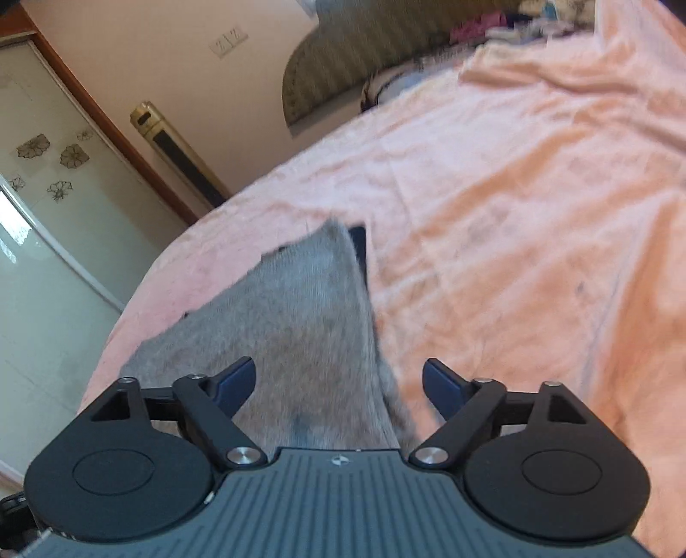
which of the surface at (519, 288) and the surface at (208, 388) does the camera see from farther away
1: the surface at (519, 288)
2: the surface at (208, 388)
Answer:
1
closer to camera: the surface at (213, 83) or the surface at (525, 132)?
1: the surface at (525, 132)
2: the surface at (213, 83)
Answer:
1
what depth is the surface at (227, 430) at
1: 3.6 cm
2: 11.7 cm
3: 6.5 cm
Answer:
3
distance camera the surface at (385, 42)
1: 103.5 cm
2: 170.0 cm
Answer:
1
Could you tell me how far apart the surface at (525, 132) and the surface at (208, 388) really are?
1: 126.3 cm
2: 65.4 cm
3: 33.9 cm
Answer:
3
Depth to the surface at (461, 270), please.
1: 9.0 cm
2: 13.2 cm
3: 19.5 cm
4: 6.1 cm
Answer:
3
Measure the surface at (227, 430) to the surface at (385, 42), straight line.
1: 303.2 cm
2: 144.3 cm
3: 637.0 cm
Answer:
2
